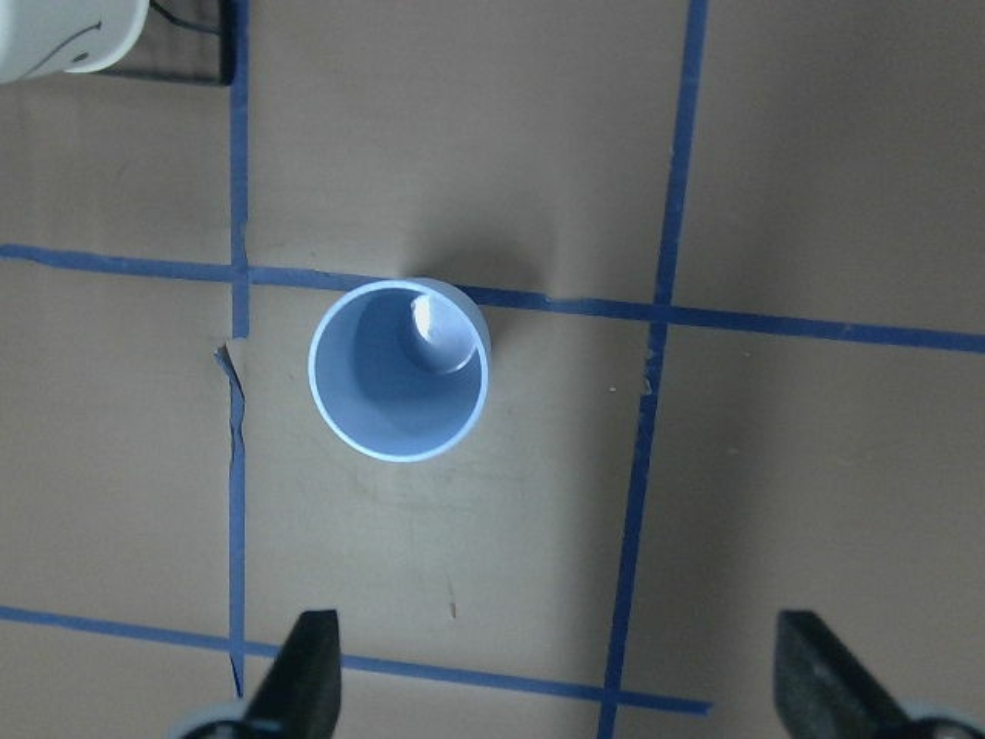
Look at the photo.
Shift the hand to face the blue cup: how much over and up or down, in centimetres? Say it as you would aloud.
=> Left: seven centimetres; up: four centimetres
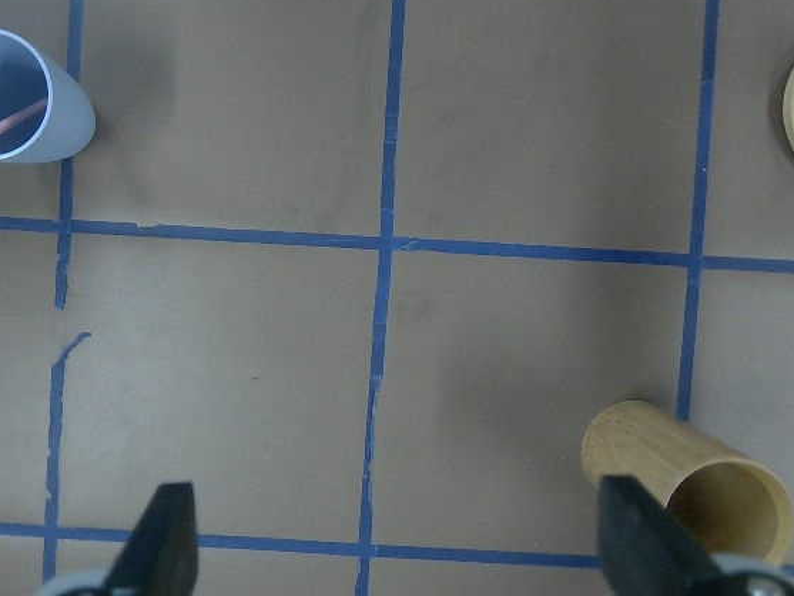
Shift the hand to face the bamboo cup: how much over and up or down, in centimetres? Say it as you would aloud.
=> Right: twenty-four centimetres; down: thirteen centimetres
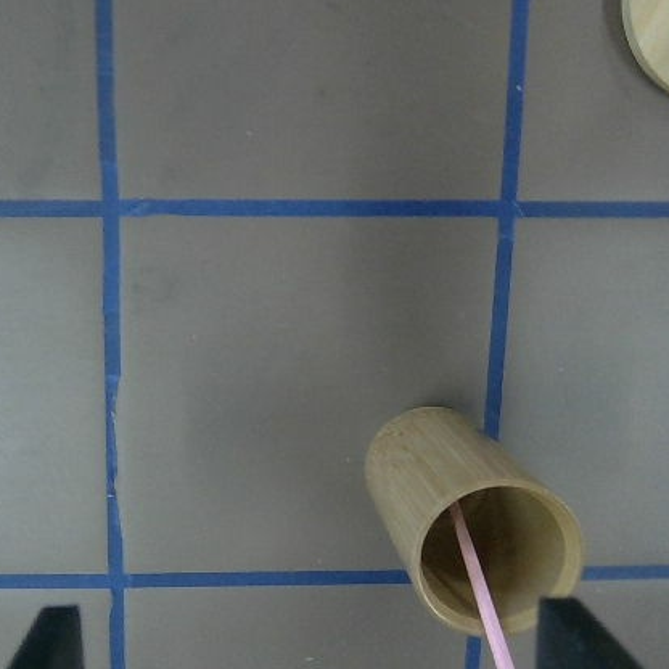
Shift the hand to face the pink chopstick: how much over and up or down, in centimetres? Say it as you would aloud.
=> Right: ten centimetres; down: ten centimetres
